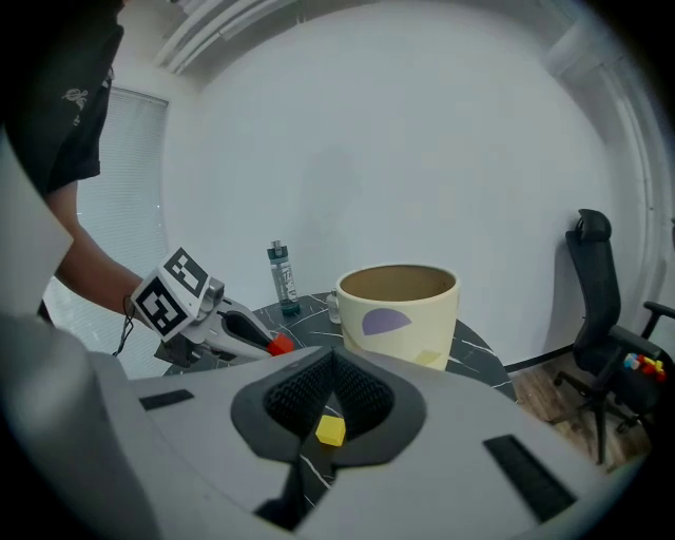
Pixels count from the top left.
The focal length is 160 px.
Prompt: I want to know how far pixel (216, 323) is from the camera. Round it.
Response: 0.17 m

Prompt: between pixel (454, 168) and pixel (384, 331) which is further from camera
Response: pixel (454, 168)

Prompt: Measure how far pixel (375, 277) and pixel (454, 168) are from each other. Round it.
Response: 0.65 m

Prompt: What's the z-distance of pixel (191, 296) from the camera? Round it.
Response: 0.13 m

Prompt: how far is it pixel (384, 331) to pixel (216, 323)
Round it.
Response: 0.20 m

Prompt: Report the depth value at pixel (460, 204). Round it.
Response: 0.55 m

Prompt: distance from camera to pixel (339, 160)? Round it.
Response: 0.65 m

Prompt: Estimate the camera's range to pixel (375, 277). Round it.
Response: 0.31 m

